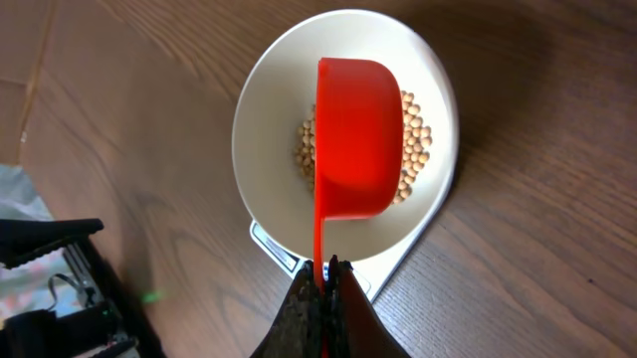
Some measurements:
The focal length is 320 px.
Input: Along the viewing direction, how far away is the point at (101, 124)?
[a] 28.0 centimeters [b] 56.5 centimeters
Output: [b]
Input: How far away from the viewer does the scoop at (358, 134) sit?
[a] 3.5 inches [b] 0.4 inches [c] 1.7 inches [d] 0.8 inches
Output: [a]
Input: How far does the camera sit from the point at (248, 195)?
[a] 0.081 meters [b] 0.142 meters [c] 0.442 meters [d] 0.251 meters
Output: [d]
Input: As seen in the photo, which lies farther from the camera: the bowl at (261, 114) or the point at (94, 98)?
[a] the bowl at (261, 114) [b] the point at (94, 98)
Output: [b]
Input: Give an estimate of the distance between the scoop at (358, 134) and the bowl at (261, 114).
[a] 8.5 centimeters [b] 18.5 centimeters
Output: [b]
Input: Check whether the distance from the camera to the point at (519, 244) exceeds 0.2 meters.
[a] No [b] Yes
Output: [b]
